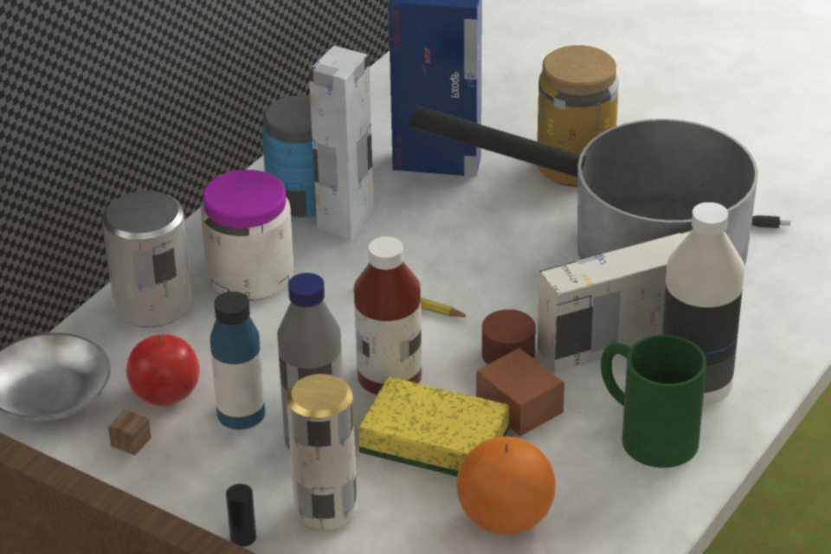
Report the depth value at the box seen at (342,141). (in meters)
about 2.03 m
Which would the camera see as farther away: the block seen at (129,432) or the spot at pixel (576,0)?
the spot at pixel (576,0)
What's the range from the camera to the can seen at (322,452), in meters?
about 1.72 m
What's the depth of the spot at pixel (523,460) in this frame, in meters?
about 1.74 m
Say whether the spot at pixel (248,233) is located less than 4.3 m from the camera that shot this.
yep
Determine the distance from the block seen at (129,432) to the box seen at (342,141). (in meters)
about 0.37 m
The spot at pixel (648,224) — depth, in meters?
about 1.96 m
